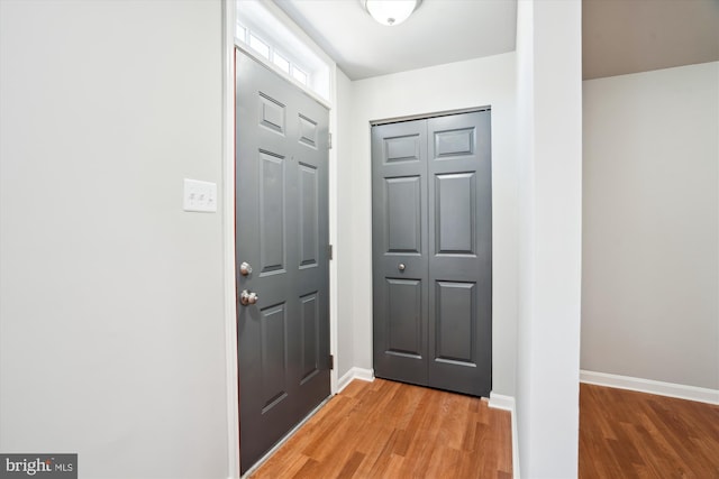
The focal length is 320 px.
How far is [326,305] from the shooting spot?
2244mm

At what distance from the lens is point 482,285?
2.25m

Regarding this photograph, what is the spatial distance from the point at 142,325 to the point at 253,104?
3.63ft

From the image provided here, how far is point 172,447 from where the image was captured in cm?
116

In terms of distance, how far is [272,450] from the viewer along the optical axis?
1687 mm

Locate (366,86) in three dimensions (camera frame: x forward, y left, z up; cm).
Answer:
(255, -6, 123)

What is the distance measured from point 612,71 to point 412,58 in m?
1.47

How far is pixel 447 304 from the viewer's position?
236 centimetres

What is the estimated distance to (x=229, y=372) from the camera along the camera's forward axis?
1.42 meters

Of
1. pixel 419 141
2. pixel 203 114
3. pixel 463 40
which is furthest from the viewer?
pixel 419 141

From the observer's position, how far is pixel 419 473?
60.9 inches

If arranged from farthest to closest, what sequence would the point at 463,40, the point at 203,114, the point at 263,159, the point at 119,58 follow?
the point at 463,40 → the point at 263,159 → the point at 203,114 → the point at 119,58

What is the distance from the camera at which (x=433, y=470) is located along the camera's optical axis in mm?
1567

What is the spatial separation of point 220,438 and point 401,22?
92.2 inches

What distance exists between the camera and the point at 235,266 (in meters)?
1.46

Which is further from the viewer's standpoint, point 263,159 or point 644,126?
point 644,126

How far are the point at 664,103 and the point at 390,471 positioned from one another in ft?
9.95

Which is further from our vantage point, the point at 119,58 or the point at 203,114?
the point at 203,114

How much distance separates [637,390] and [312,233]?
2649 millimetres

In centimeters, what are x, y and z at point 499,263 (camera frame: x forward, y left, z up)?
(218, -96, -16)

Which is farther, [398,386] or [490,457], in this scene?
[398,386]

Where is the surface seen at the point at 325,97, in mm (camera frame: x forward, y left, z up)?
(2234, 242, 1008)

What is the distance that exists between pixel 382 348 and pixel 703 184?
101 inches
